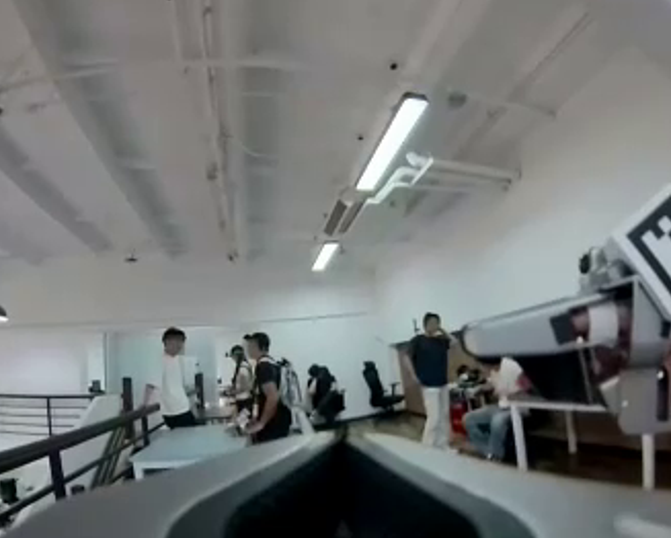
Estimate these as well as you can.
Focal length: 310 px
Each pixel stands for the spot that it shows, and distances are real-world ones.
Input: Straight-line distance, the spot at pixel x=405, y=101 to the spot at pixel x=395, y=87?
Output: 41cm
Input: What's the distance from my viewpoint to the spot at pixel x=520, y=280?
Output: 308cm
Input: How far from the camera would you say the spot at pixel x=405, y=101 is?
Output: 203cm
Input: how far the spot at pixel x=370, y=309 from the spot at pixel x=569, y=120
Output: 476cm
Input: Estimate how far from the lens the spot at pixel x=247, y=428 is.
Output: 220cm
Input: Ranking the spot at pixel x=370, y=309 and the spot at pixel x=341, y=64 by distance from the camera, which comes out farther?
Output: The spot at pixel x=370, y=309
